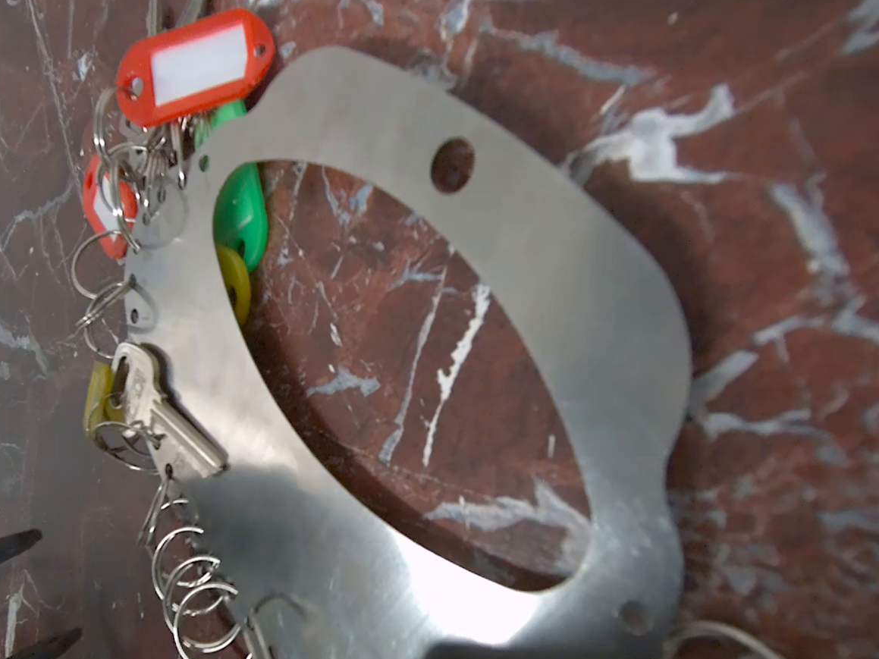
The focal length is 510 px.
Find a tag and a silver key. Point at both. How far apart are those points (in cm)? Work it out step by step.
Tag: pixel (187, 70), depth ≈ 13.7 cm
Silver key: pixel (198, 458), depth ≈ 13.5 cm
Difference in the image plane ≈ 9.7 cm
Depth difference = 13.7 - 13.5 = 0.2 cm
Total distance = √(difference in the image plane² + depth difference²) = √(9.7² + 0.2²) = 9.7 cm
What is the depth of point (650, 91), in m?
0.080
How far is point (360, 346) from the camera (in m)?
0.114
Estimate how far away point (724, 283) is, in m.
0.074
